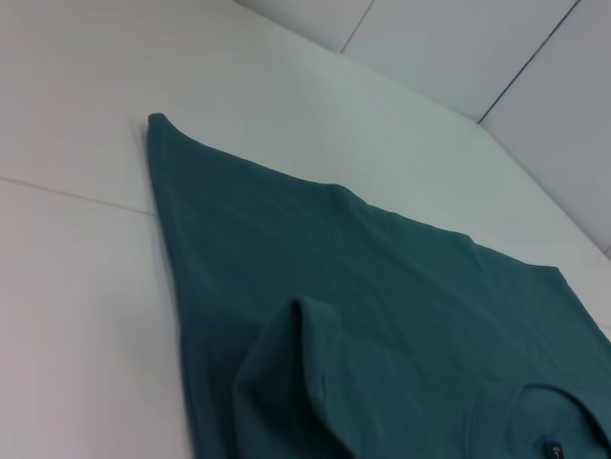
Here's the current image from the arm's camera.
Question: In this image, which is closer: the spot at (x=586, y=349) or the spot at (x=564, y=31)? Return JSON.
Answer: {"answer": "spot at (x=586, y=349)"}

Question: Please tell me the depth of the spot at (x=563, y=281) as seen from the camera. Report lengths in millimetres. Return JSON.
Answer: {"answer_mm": 712}

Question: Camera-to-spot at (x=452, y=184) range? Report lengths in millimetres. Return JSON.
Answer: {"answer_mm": 811}

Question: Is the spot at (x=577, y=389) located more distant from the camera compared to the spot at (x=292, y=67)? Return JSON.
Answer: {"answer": false}

